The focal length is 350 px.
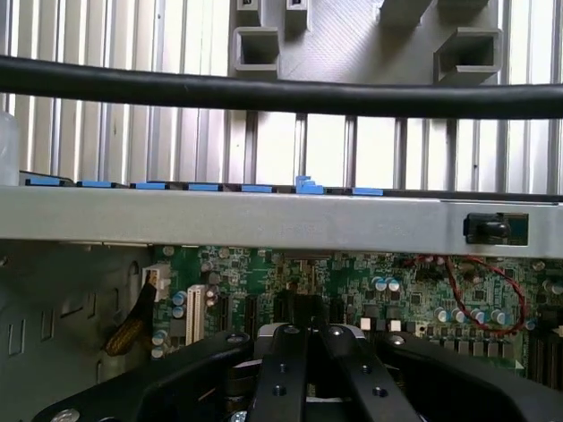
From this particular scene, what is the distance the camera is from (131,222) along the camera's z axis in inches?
4.17

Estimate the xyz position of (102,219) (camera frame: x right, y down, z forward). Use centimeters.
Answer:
(-5.4, 0.3, 10.6)

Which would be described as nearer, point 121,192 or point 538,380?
point 121,192

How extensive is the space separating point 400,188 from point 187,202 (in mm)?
211

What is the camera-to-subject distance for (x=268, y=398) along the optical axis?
7.5 cm

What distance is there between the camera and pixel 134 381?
0.082 meters

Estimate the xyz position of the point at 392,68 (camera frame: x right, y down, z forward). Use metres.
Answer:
(0.086, -0.111, 0.273)

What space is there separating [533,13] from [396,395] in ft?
1.093

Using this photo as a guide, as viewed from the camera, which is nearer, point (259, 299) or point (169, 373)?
point (169, 373)

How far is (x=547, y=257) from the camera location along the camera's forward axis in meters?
0.106

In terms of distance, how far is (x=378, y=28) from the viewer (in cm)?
27.3

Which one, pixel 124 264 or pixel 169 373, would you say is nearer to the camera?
pixel 169 373

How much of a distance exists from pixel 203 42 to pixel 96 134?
4.45 inches

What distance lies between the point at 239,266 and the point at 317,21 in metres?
0.199

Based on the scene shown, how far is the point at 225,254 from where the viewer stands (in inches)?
10.17

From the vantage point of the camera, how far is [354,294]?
0.256 metres

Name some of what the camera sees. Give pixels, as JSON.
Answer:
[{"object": "black cable", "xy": [279, 94]}]

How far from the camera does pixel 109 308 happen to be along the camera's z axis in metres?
0.214
